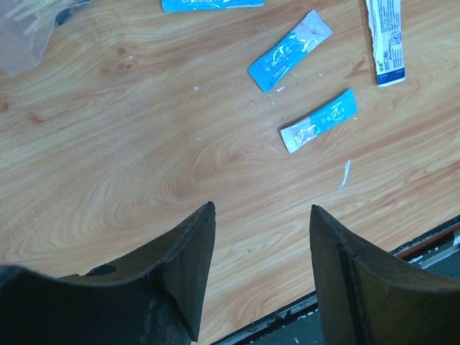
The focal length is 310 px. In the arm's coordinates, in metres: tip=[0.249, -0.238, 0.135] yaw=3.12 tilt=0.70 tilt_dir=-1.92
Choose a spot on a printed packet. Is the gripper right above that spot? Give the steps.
Printed packet: at (392, 49)
Spot straight below the gripper: (223, 161)
Error right in the image ≈ 0.150 m
Error up in the image ≈ 0.097 m
Image right, in the arm's axes = (cos(yaw), sin(yaw)) = (cos(3.12), sin(3.12)) = (-1.000, 0.022)
Image up, in the arm's axes = (-sin(yaw), cos(yaw)) = (-0.022, -1.000)
Move = error right × image right + error up × image up = 0.150 × (-1.000, 0.022) + 0.097 × (-0.022, -1.000) = (-0.152, -0.094) m
New position = tip + move = (0.249, -0.238) + (-0.152, -0.094) = (0.097, -0.332) m
Length of the move = √((-0.152)² + (-0.094)²) = 0.179 m
Lined up (within 0.02 m)? 0.179 ≥ 0.02, so no
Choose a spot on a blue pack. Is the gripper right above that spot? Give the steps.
Blue pack: at (310, 32)
Spot straight below the gripper: (223, 161)
Error right in the image ≈ 0.071 m
Error up in the image ≈ 0.106 m
Image right, in the arm's axes = (cos(yaw), sin(yaw)) = (cos(3.12), sin(3.12)) = (-1.000, 0.022)
Image up, in the arm's axes = (-sin(yaw), cos(yaw)) = (-0.022, -1.000)
Move = error right × image right + error up × image up = 0.071 × (-1.000, 0.022) + 0.106 × (-0.022, -1.000) = (-0.073, -0.104) m
New position = tip + move = (0.249, -0.238) + (-0.073, -0.104) = (0.176, -0.342) m
Length of the move = √((-0.073)² + (-0.104)²) = 0.127 m
Lined up (within 0.02 m)? 0.127 ≥ 0.02, so no
